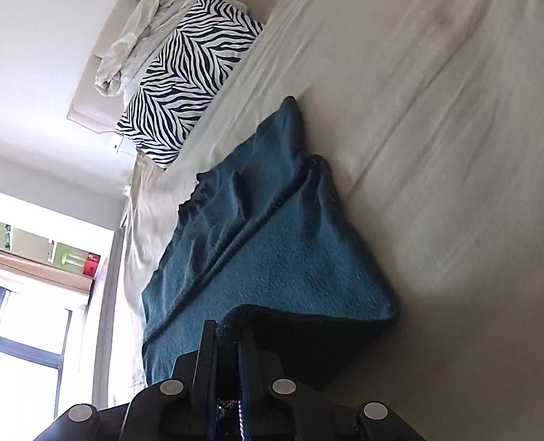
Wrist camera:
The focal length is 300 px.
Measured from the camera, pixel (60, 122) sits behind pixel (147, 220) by 998 millimetres.
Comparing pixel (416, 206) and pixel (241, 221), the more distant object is pixel (241, 221).
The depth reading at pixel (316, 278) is 277 millimetres.
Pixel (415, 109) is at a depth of 245 millimetres.
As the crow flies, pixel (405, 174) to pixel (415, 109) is 69 millimetres.
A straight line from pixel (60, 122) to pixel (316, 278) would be 2625 millimetres long.
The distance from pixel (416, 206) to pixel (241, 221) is 256 millimetres.
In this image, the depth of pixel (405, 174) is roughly 237 millimetres.
